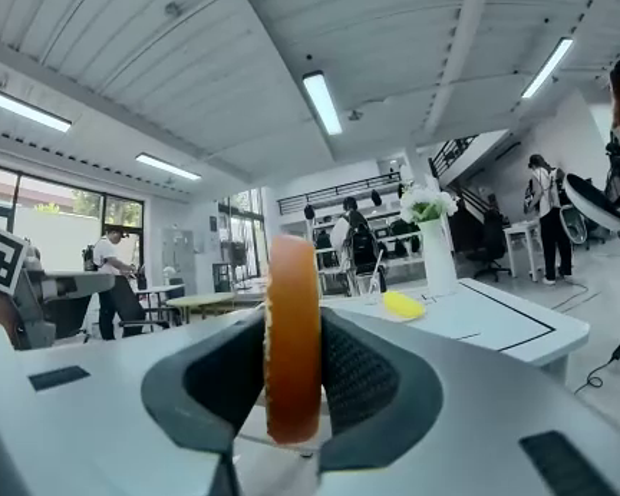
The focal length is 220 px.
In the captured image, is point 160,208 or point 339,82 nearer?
point 339,82

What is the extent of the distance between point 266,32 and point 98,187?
13.624 feet

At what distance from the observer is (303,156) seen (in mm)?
3920

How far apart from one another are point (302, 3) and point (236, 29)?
1.995ft

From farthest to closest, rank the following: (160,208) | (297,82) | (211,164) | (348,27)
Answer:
1. (160,208)
2. (211,164)
3. (297,82)
4. (348,27)

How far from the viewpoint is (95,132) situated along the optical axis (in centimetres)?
188.2

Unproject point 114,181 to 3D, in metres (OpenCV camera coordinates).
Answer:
(-3.726, -1.097, 3.061)

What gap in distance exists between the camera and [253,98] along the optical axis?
2.103m

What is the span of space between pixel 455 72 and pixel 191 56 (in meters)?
3.007

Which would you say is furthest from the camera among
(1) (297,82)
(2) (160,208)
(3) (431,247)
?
(2) (160,208)

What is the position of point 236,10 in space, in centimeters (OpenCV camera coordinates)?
(-56.0, -182.2, 100.1)

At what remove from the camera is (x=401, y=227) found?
332.0 cm

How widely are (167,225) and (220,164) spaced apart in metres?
1.988

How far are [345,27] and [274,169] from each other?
3158 millimetres

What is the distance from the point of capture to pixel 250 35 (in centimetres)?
126.8

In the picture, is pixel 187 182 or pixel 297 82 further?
pixel 187 182

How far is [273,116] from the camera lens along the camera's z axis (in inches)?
99.86

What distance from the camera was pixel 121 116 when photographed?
169.0 cm

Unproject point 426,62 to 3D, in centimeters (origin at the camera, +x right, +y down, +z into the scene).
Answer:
(147.1, -212.1, 183.2)

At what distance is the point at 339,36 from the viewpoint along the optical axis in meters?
1.445

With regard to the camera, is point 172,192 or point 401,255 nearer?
point 401,255

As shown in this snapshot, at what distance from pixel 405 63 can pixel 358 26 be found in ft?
2.821

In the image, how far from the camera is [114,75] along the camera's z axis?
120.5 cm
